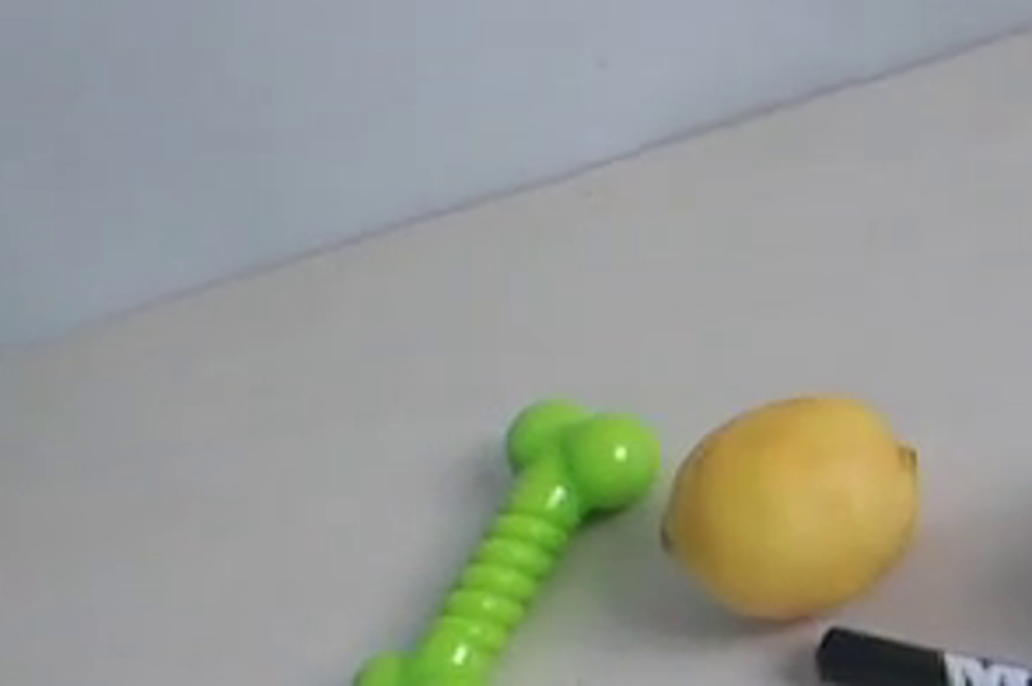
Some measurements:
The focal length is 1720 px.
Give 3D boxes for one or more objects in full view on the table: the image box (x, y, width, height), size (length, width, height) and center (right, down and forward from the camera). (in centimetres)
- yellow lemon: [661, 396, 259, 224]; [6.4, 4.2, 5.6]; [8.3, 5.3, 48.2] cm

